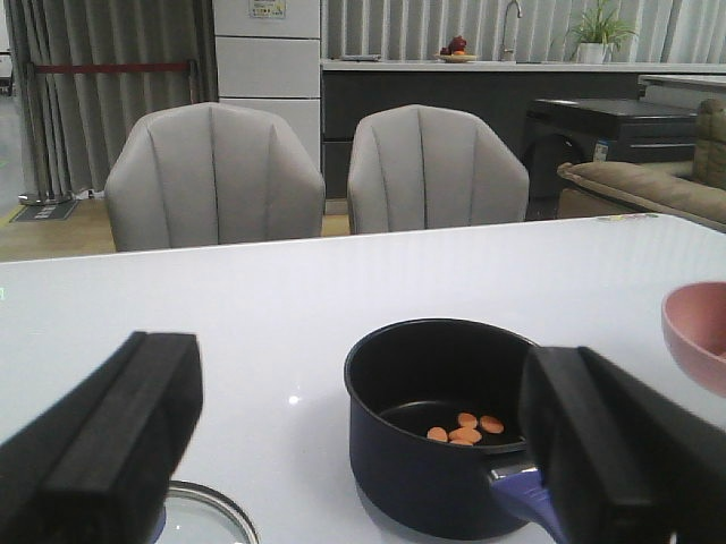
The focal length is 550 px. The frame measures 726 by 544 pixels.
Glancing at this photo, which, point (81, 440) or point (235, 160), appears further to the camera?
point (235, 160)

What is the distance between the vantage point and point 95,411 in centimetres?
7.7

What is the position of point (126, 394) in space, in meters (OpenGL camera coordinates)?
(-0.034, -0.021, -0.081)

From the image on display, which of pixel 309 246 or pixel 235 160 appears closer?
pixel 309 246

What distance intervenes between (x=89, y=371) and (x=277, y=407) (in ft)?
0.670

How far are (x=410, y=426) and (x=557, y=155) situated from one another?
1955 millimetres

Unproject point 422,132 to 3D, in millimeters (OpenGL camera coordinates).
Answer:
(152, 299, -1447)

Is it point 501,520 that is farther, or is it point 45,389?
point 45,389

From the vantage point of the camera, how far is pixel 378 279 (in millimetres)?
790

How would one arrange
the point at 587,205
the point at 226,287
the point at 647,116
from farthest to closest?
the point at 647,116, the point at 587,205, the point at 226,287

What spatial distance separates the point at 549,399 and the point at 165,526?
0.372m

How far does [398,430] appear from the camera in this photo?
0.360m

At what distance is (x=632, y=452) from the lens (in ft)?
0.253

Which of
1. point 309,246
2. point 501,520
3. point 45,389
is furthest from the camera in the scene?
point 309,246

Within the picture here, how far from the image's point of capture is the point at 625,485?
72mm

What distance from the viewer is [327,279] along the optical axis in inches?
30.93

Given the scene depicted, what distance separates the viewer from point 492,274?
0.819 metres

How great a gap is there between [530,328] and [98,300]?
0.535m

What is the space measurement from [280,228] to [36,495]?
4.207 feet

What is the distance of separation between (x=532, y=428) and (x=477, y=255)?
80.8 cm

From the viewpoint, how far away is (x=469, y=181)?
1.441 metres

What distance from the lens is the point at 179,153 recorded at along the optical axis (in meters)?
1.283

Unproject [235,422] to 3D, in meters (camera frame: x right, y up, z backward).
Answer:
(-0.113, -0.154, -0.491)
